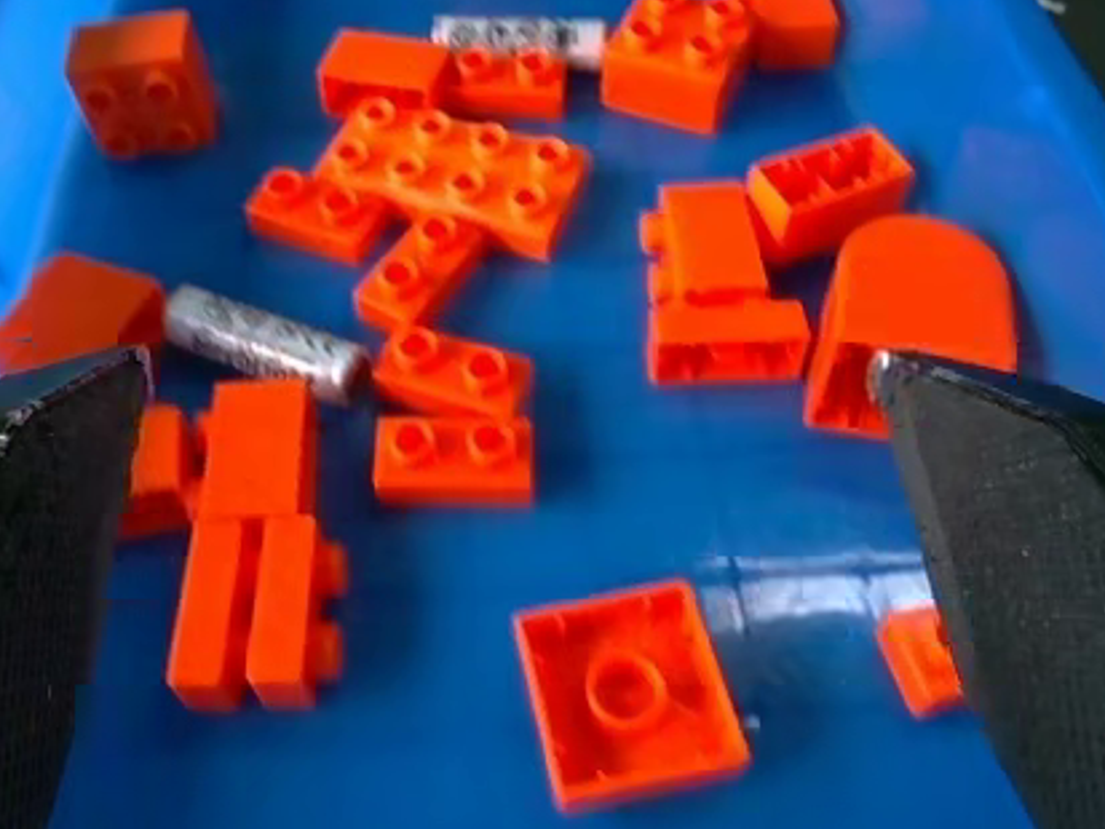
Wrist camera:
The silver battery at (266, 346) measures 0.5 in across.
